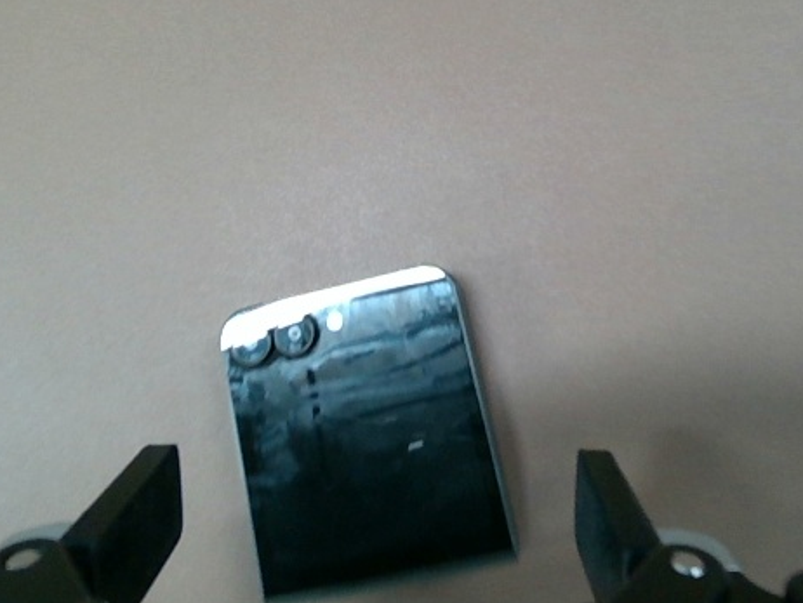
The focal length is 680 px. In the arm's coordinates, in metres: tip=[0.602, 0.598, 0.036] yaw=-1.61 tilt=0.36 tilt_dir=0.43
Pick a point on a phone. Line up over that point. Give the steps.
Phone: at (372, 471)
Going straight down, the gripper lands at: (408, 449)
Offset right in the picture ≈ -0.011 m
Offset up in the picture ≈ -0.005 m
Picture right, in the arm's axes = (cos(yaw), sin(yaw)) = (cos(-1.61), sin(-1.61)) = (-0.039, -0.999)
Picture up, in the arm's axes = (-sin(yaw), cos(yaw)) = (0.999, -0.039)
Move = offset right * picture right + offset up * picture up = -0.011 * (-0.039, -0.999) + (-0.005) * (0.999, -0.039) = (-0.005, 0.011) m
Goal = tip + move = (0.602, 0.598) + (-0.005, 0.011) = (0.597, 0.609) m
Length of the move = sqrt((-0.005)^2 + 0.011^2) = 0.012 m
Lined up already (within 0.02 m)? 0.012 < 0.02, so yes
